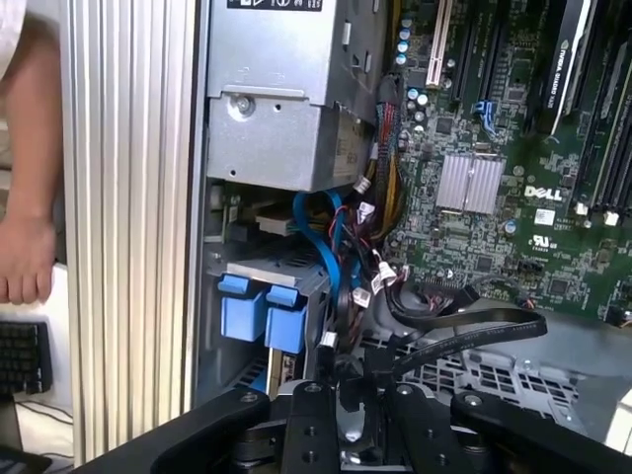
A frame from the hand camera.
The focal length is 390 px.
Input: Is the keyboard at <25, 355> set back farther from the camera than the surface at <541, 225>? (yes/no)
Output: yes
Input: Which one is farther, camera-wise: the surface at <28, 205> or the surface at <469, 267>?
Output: the surface at <28, 205>
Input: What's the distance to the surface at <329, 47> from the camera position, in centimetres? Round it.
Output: 18 centimeters
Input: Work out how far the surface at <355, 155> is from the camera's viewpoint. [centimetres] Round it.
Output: 29 centimeters
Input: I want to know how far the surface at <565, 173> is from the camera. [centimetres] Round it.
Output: 29 centimeters
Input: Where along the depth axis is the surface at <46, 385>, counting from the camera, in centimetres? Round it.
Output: 67 centimeters
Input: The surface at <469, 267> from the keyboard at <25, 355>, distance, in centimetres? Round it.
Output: 73 centimeters
